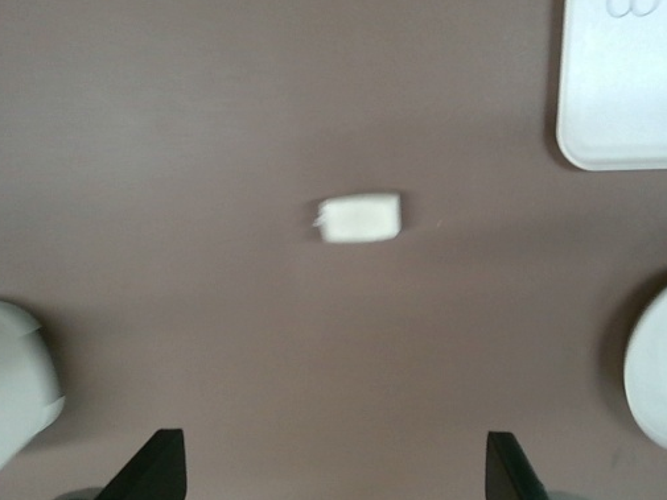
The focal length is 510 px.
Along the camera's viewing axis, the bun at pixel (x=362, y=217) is 16.6in out.
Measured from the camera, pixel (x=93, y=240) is 18.2in away.
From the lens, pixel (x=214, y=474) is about 20.4in away.
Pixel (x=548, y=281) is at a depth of 18.3in.
